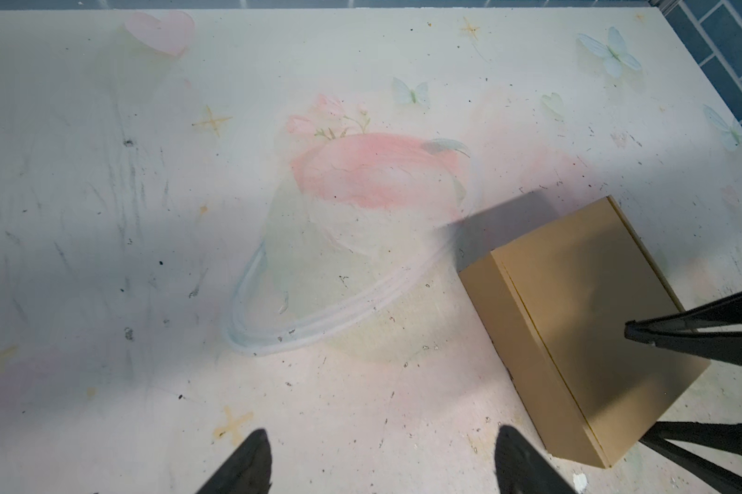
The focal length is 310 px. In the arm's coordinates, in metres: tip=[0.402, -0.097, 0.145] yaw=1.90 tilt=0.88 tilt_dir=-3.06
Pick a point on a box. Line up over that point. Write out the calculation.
Box: at (585, 304)
Where the gripper would land: (327, 406)
Offset right in the picture ≈ 0.178 m
Offset up in the picture ≈ 0.065 m
Picture right, in the arm's axes = (cos(yaw), sin(yaw)) = (cos(1.90), sin(1.90)) = (-0.323, 0.946)
Picture up, in the arm's axes = (-sin(yaw), cos(yaw)) = (-0.946, -0.323)
Move = offset right · picture right + offset up · picture up = 0.178 · (-0.323, 0.946) + 0.065 · (-0.946, -0.323) = (-0.119, 0.147) m
Target = tip + move = (0.402, -0.097) + (-0.119, 0.147) = (0.283, 0.050) m
Length of the move = √((-0.119)² + 0.147²) = 0.189 m
Lined up to begin with (within 0.02 m)? 0.189 ≥ 0.02, so no
